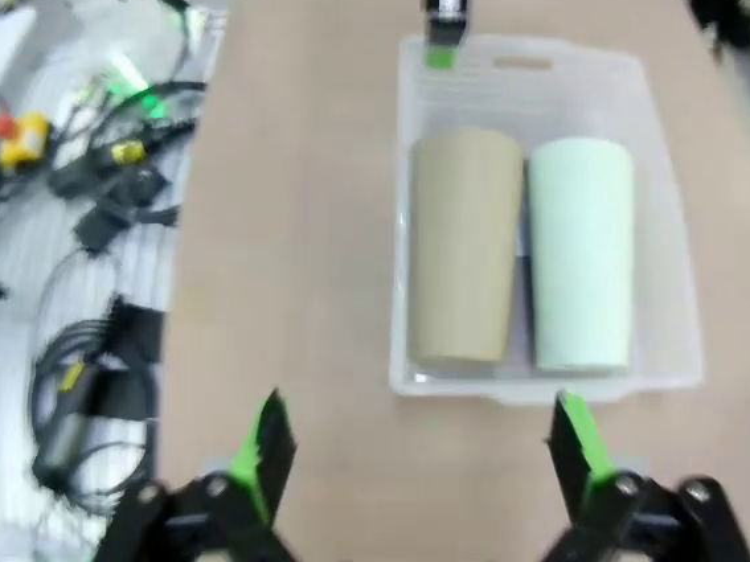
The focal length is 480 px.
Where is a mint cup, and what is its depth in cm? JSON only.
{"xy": [578, 250], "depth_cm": 31.1}
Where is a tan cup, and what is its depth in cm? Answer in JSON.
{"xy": [463, 245], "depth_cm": 30.3}
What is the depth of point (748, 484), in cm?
31.7
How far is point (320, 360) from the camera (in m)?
0.355
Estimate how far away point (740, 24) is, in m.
1.542
